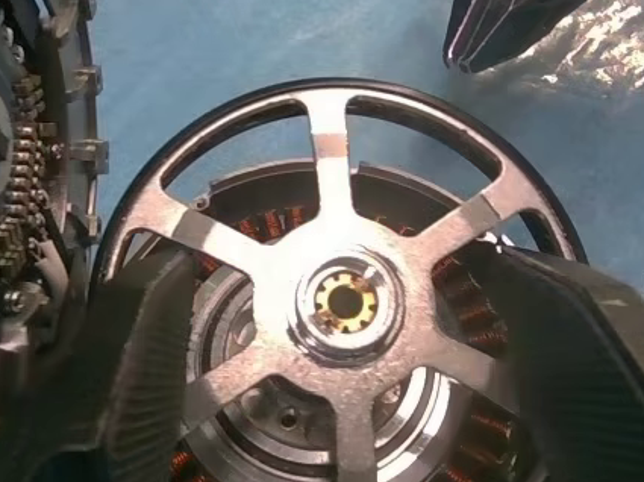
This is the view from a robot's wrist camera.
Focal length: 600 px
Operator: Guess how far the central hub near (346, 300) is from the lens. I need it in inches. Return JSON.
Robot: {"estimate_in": 3.8}
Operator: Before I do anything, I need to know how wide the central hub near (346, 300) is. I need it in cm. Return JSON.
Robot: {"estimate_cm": 1.6}
